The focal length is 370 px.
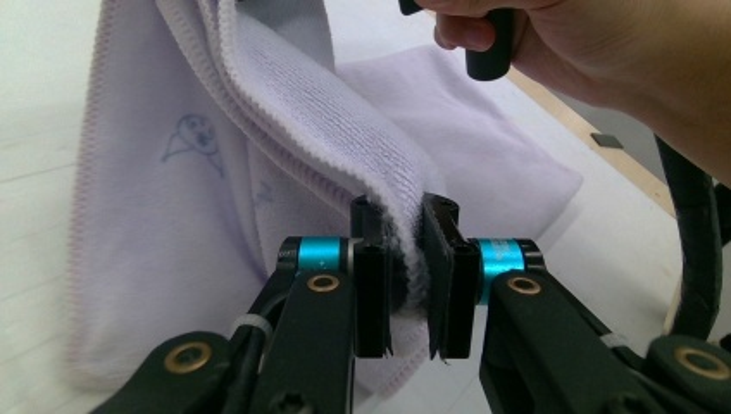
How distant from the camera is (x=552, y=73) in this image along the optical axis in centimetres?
19.2

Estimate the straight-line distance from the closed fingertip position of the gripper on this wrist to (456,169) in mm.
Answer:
184

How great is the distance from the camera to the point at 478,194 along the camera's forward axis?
275 millimetres

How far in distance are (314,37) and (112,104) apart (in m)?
0.077

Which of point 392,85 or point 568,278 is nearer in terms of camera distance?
point 568,278

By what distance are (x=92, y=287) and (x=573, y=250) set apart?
288 mm

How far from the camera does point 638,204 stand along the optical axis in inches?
13.97

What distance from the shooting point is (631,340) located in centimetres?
23.7

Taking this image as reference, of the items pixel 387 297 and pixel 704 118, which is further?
pixel 704 118

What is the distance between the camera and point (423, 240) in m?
0.094

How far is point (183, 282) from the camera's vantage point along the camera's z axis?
0.490 ft

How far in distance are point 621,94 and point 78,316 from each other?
24.2 centimetres

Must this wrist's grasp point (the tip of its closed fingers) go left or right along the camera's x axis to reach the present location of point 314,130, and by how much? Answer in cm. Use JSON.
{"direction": "left", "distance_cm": 2.4}

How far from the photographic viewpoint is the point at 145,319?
133 millimetres

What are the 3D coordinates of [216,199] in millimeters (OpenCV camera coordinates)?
(-66, -3, 166)

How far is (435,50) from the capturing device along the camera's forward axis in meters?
0.409

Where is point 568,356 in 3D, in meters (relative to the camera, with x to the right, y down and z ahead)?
(0.029, 0.022, 0.053)

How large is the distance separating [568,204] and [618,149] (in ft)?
0.695

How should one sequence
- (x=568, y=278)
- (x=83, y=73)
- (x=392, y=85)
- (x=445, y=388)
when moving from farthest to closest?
(x=392, y=85), (x=568, y=278), (x=83, y=73), (x=445, y=388)

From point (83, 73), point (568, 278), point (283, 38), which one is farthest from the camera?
point (568, 278)

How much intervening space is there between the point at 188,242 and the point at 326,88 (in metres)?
0.093

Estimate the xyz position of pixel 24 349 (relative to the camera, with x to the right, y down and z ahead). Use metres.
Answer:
(-0.119, 0.050, 0.130)

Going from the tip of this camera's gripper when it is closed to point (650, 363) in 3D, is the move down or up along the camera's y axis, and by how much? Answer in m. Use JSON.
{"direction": "down", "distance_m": 0.016}

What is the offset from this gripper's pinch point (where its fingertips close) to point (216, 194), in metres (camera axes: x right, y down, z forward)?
(-0.077, -0.012, 0.054)

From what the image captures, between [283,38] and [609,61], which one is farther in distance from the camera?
[609,61]

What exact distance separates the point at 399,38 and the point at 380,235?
14.33 inches

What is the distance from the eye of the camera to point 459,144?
30.9 centimetres
